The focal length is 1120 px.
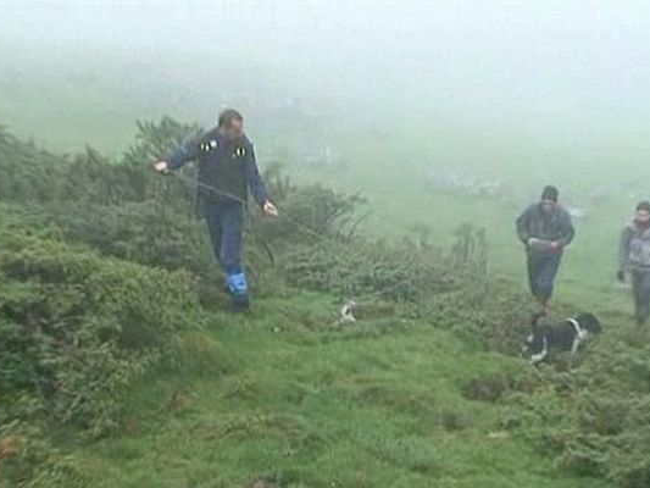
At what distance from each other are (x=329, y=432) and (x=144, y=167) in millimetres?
6927

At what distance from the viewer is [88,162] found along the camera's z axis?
15622 millimetres

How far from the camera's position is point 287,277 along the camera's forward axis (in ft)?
52.6

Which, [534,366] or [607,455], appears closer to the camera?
[607,455]

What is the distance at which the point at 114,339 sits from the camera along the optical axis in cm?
1017

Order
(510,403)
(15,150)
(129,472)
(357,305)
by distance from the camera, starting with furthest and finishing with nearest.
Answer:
(15,150) > (357,305) > (510,403) > (129,472)

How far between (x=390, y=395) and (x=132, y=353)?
261 cm

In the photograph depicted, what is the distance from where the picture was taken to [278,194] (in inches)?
805

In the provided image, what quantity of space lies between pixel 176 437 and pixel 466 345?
211 inches

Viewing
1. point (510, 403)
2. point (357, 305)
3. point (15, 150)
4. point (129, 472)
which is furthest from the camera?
point (15, 150)

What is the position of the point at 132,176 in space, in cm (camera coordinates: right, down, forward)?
(-268, -94, 1563)

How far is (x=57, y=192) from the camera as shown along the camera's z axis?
50.3 feet

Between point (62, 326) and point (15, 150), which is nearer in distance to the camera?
point (62, 326)

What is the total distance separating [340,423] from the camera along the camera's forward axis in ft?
33.4

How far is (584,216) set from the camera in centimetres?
4048

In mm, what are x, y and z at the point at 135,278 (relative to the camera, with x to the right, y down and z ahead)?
(-1814, 334, 10769)

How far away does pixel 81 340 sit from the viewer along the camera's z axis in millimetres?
9927

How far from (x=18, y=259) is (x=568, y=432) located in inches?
212

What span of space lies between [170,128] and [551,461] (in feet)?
35.2

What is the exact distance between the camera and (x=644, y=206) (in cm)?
1555

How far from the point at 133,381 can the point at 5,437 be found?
1.64 metres

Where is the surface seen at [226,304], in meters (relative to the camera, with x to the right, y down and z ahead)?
(-1.16, 0.71, 13.16)

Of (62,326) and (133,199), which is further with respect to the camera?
(133,199)
